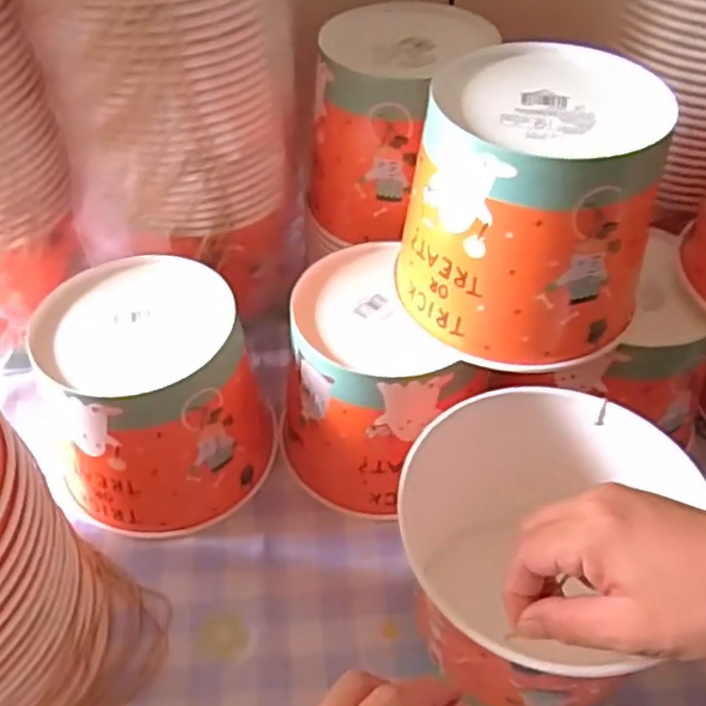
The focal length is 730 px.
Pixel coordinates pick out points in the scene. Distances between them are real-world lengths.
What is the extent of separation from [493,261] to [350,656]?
26.2cm

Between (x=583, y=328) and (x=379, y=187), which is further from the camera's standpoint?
(x=379, y=187)

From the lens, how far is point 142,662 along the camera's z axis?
1.498ft

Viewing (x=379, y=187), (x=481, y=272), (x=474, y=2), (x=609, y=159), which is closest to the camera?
(x=609, y=159)

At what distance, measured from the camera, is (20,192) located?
0.521 metres

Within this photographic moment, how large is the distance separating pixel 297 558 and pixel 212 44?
33.9 cm

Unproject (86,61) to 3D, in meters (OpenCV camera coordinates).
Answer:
(-0.162, -0.177, 0.444)

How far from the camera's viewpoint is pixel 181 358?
0.461 metres

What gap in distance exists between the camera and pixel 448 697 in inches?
12.52

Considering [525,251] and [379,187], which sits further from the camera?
[379,187]

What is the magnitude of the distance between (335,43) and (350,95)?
0.147 ft

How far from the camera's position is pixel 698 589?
0.904ft

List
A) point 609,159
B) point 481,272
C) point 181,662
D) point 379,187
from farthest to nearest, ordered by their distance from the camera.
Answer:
point 379,187, point 181,662, point 481,272, point 609,159

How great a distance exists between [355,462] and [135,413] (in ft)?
0.487

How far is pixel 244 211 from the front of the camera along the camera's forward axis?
21.05 inches

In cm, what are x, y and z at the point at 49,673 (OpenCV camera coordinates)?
(-16.7, 17.6, 40.2)

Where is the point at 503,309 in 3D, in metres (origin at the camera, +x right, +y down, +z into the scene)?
(0.086, -0.025, 0.418)

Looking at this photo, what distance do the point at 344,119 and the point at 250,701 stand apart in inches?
15.24

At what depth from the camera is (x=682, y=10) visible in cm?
47.6

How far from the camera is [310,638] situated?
46.9 centimetres

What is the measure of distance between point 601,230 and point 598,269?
1.07 inches

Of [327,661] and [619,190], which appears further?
[327,661]

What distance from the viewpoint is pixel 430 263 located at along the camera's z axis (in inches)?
17.13
